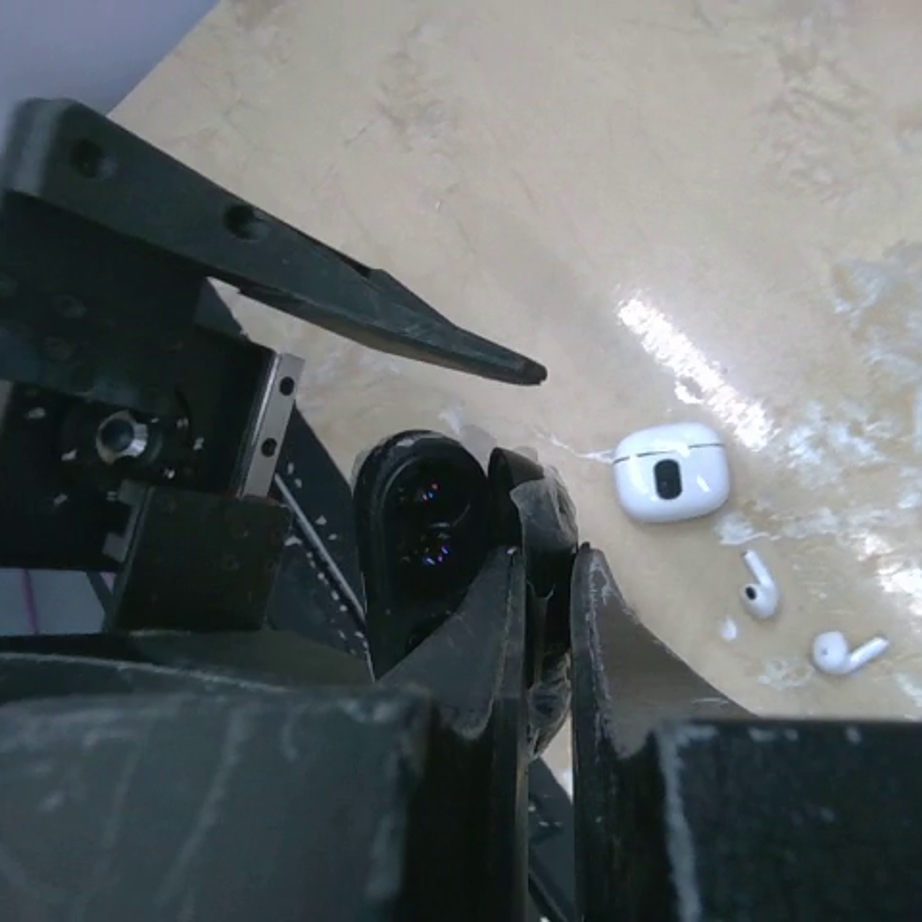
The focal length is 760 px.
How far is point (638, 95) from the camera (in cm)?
42.8
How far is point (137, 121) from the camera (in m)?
0.558
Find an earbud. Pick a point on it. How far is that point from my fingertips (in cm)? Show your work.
Where the fingertips would meet: pixel (551, 563), depth ≈ 14.9 cm
Earbud: pixel (836, 657), depth ≈ 31.9 cm
Forward = object depth - fingertip depth = 31.9 - 14.9 = 17.0 cm
Right of the fingertips ≈ 11.9 cm
Down from the fingertips ≈ 6.1 cm
Straight-line distance = √(forward² + right² + down²) = √(17.0² + 11.9² + 6.1²) = 21.6 cm
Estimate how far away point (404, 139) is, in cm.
47.4
